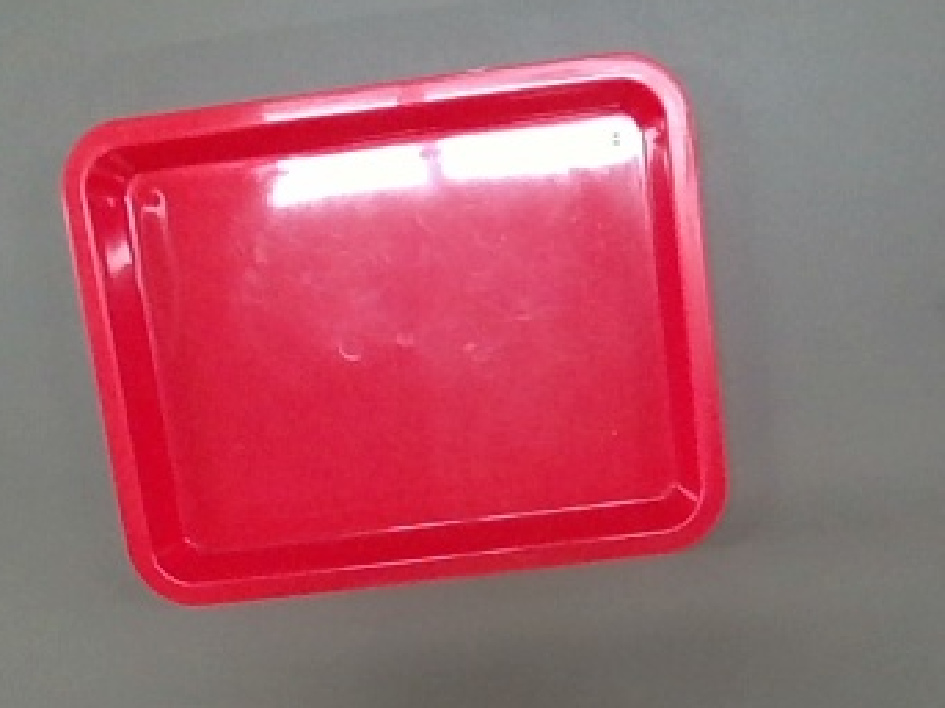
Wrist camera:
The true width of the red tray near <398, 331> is 334 millimetres.
